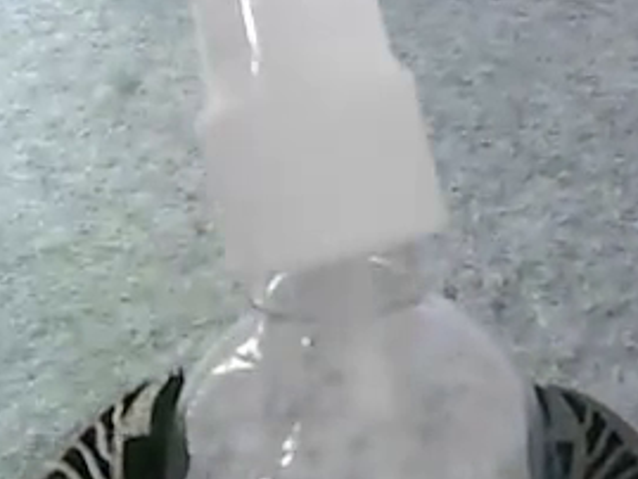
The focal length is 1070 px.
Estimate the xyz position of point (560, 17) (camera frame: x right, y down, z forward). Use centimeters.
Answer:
(10.5, -9.7, 46.1)

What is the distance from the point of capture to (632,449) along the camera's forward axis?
0.11m

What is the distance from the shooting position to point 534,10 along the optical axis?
0.47 meters

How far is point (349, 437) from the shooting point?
123mm

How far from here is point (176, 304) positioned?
0.36m

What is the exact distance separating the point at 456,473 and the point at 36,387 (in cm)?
24.5

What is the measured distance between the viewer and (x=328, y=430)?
0.404 ft

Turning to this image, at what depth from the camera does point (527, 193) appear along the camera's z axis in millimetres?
387

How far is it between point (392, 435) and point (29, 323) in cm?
26.3

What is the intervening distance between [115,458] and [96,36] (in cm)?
40.2

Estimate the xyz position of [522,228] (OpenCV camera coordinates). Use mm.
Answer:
(71, -4, 373)

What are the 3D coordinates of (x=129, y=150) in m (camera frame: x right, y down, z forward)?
(-0.074, -0.035, 0.422)

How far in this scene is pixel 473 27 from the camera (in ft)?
1.54

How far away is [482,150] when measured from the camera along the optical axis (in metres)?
0.41

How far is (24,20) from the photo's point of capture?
0.51 m

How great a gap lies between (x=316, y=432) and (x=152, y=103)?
1.095ft
